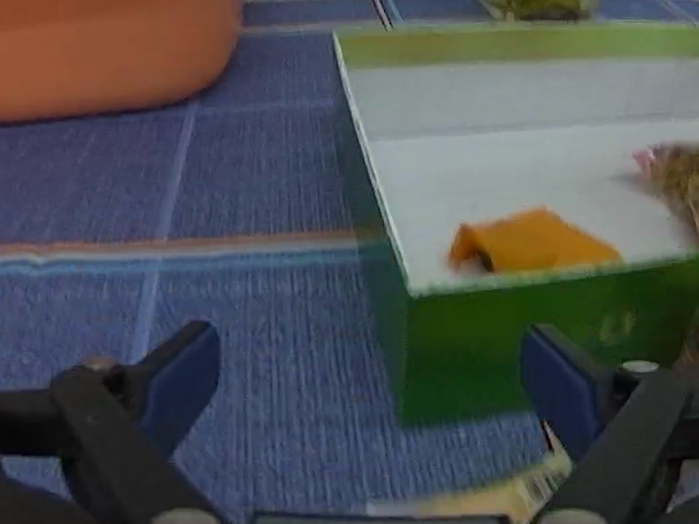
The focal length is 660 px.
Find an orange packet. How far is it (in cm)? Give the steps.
Location: (531, 244)
Endpoints: (449, 247), (593, 236)
Size in the image = √((593 - 449)² + (247 - 236)²) = 144 px
Actual size ≈ 6.5 cm
Distance from the camera = focal length · actual size / size in the image = 660 · 6.5 / 144 = 29.8 cm
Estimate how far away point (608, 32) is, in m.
0.379
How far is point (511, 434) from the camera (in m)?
0.220
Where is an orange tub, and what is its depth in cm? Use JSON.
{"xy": [52, 27], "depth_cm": 36.4}
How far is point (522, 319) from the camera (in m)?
0.200
